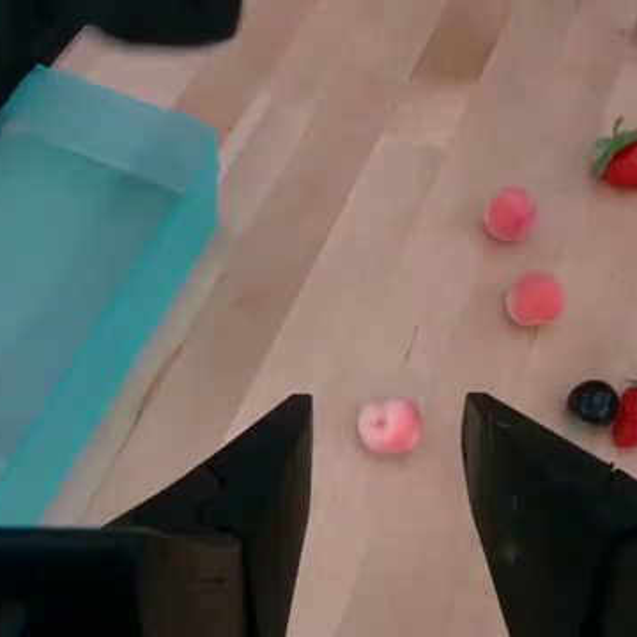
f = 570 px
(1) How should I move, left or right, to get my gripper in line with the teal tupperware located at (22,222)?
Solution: left
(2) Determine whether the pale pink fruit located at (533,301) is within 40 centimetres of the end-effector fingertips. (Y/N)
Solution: Y
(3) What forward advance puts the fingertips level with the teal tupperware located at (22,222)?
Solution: approximately 262 millimetres
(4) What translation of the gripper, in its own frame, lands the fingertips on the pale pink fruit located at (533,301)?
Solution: 105 millimetres right, 44 millimetres down, 219 millimetres forward
